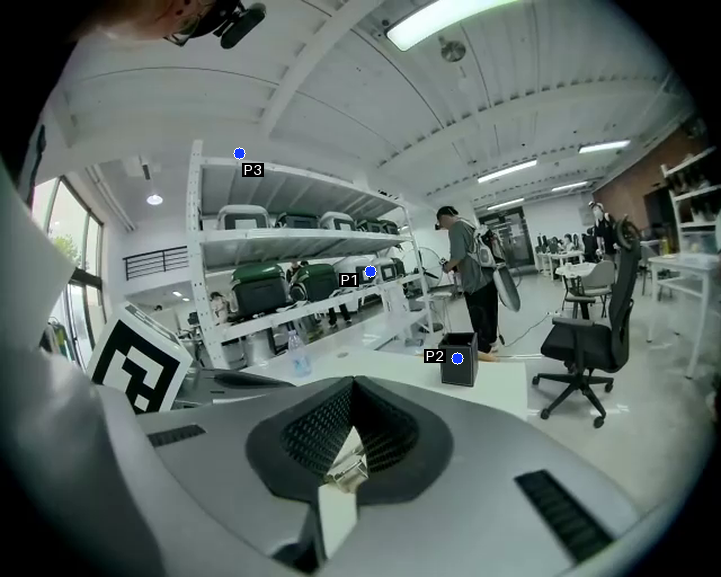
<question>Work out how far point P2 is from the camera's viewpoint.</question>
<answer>0.362 m</answer>
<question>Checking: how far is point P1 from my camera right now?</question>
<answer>1.347 m</answer>
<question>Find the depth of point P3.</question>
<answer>1.136 m</answer>
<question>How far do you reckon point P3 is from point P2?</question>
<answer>2.125 m</answer>
